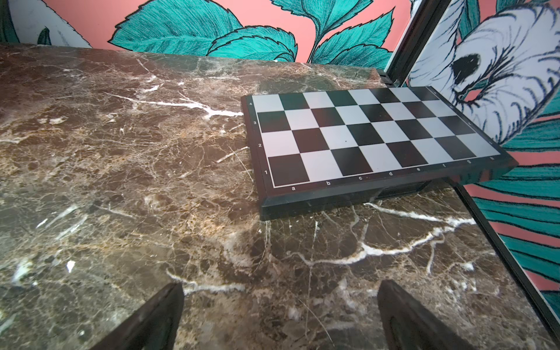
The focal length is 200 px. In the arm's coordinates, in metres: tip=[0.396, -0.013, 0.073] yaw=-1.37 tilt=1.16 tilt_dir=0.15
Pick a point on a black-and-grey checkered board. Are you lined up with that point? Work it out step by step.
Black-and-grey checkered board: pixel (363, 136)
Going straight down, the gripper lands at: (269, 312)
Error right in the image ≈ 0.096 m
Error up in the image ≈ 0.151 m
Image right, in the arm's axes = (cos(yaw), sin(yaw)) = (cos(-1.37), sin(-1.37)) = (0.199, -0.980)
Image up, in the arm's axes = (-sin(yaw), cos(yaw)) = (0.980, 0.199)
Move = error right × image right + error up × image up = 0.096 × (0.199, -0.980) + 0.151 × (0.980, 0.199) = (0.167, -0.064) m
Goal = tip + move = (0.396, -0.013) + (0.167, -0.064) = (0.563, -0.077) m
Distance to move = √(0.167² + (-0.064)²) = 0.179 m
Lined up (within 0.02 m)? 0.179 ≥ 0.02, so no
